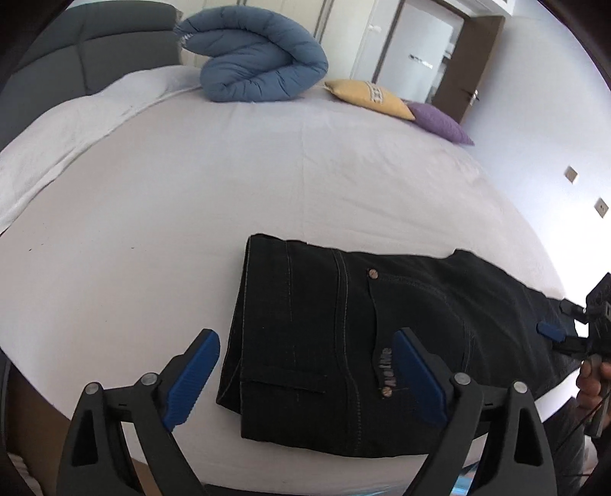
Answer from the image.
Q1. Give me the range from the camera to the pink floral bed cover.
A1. Not in view

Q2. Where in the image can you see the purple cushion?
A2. (438, 122)

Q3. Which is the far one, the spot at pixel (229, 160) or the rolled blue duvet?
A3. The rolled blue duvet

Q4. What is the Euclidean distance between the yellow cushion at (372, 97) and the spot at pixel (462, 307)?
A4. 107.6 centimeters

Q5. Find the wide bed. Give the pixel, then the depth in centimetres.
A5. (190, 183), 32.1 centimeters

